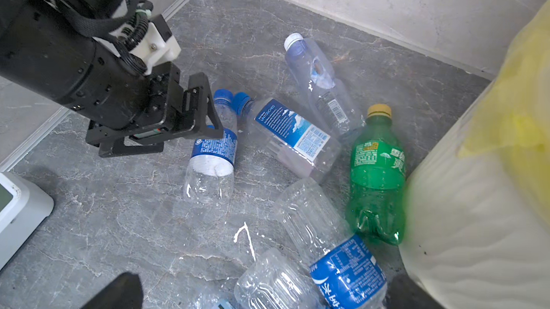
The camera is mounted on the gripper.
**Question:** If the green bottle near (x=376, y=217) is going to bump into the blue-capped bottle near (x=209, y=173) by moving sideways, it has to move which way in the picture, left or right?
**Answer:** Left

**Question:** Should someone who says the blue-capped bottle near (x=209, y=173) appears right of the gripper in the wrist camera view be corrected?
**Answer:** Yes

